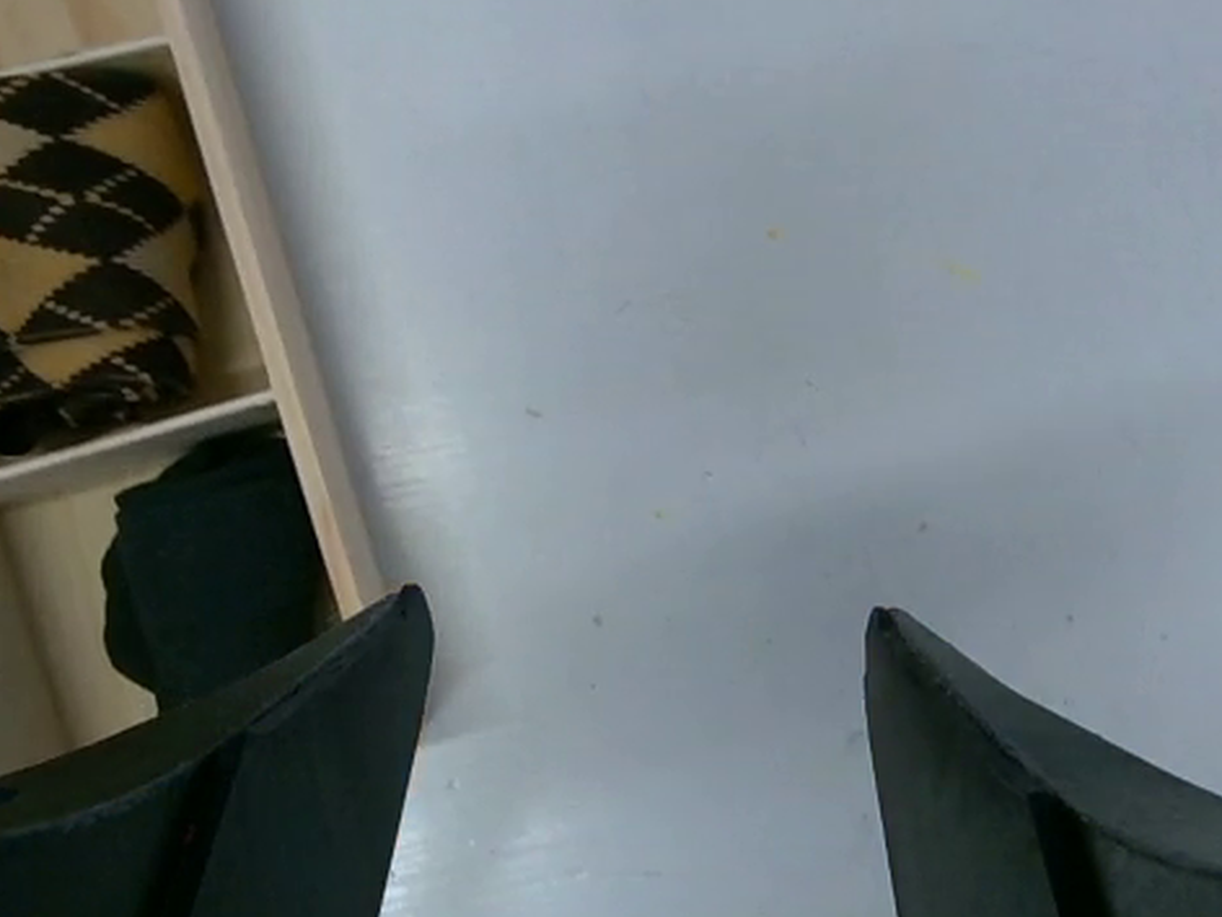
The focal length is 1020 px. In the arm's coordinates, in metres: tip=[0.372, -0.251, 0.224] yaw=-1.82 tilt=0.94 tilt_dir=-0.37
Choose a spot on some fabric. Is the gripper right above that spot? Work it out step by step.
Fabric: at (78, 340)
Spot straight below the gripper: (575, 585)
Gap right in the picture ≈ -0.146 m
Gap up in the picture ≈ 0.069 m
Picture right, in the arm's axes = (cos(yaw), sin(yaw)) = (cos(-1.82), sin(-1.82)) = (-0.247, -0.969)
Picture up, in the arm's axes = (-sin(yaw), cos(yaw)) = (0.969, -0.247)
Move = gap right × picture right + gap up × picture up = -0.146 × (-0.247, -0.969) + 0.069 × (0.969, -0.247) = (0.103, 0.124) m
New position = tip + move = (0.372, -0.251) + (0.103, 0.124) = (0.475, -0.127) m
Length of the move = √(0.103² + 0.124²) = 0.161 m
Lined up (within 0.02 m)? 0.161 ≥ 0.02, so no
